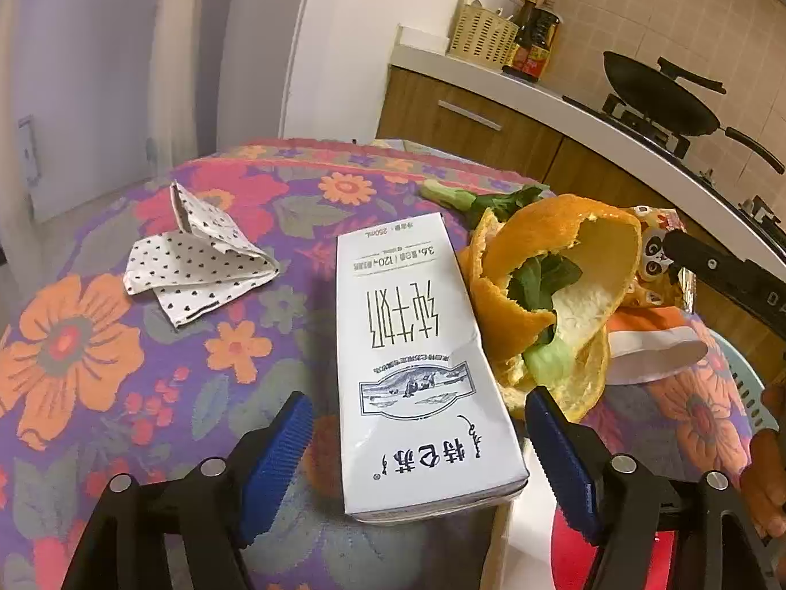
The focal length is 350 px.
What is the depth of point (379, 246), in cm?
16.2
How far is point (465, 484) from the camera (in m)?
0.090
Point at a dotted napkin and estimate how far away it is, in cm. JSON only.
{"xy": [199, 258], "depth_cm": 17.5}
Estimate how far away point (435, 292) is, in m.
0.139
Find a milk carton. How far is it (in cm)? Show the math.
Pixel: (417, 361)
Endpoints: (337, 387), (485, 353)
Size in the image = sqrt((485 - 337)**2 + (387 - 353)**2) = 152 px
Actual size ~ 5.2 cm
Depth = focal length * actual size / size in the image = 350 * 5.2 / 152 = 12.0 cm
